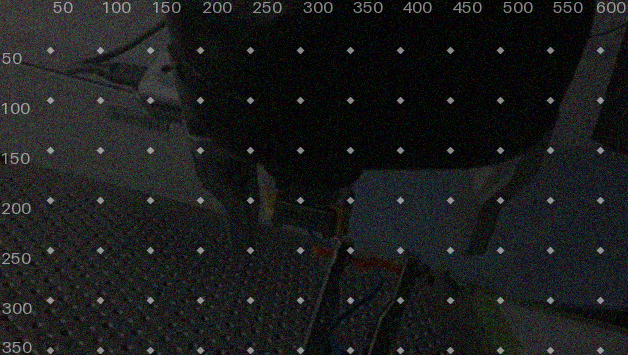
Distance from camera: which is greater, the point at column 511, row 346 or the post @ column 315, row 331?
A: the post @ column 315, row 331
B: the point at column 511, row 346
B
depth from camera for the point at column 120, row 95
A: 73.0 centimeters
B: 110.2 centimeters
B
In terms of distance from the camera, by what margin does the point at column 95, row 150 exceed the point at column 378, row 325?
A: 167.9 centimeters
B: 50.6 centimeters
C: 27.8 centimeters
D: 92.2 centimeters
D
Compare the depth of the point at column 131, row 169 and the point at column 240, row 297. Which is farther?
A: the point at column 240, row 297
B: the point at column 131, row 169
B
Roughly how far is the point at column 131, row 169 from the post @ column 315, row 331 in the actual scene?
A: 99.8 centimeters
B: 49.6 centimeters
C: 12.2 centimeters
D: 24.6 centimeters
A
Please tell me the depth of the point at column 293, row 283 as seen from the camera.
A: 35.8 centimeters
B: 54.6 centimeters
B
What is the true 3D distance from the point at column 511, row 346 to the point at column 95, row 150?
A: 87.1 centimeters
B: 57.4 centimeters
A
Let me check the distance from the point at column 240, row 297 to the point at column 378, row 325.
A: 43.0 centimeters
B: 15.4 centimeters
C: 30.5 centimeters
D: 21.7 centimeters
C
